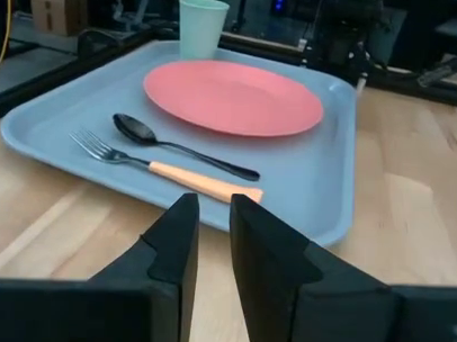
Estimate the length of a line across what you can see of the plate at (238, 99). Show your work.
True size ≈ 24.6 cm
Opposite edges: (144, 80), (322, 116)
Size in pixels = √((322 - 144)² + (116 - 80)²) = 182 px
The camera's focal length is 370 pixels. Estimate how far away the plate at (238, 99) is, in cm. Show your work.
Depth = focal length · true size / size in pixels = 370 · 24.6 / 182 = 50.0 cm
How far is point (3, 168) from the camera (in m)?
0.362
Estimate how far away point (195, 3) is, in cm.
61.9
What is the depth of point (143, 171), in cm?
37.9
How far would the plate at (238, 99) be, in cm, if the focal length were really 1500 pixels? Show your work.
Depth = focal length · true size / size in pixels = 1500 · 24.6 / 182 = 202.7 cm
